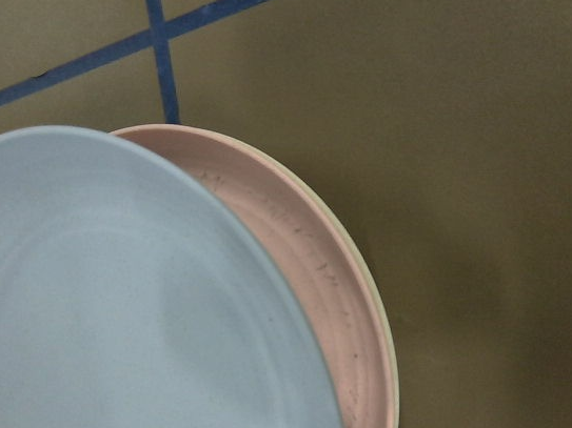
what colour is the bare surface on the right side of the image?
It's brown.
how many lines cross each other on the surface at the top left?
Two lines cross there.
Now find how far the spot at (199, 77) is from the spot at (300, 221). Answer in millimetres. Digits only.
103
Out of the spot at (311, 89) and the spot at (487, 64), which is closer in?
spot at (487, 64)
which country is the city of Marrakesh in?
Marrakesh is in Morocco.
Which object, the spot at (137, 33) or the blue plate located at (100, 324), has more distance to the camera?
spot at (137, 33)
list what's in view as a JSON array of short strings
["light blue plate", "pink plate", "blue tape lines", "brown surface"]
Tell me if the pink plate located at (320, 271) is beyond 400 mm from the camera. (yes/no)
no
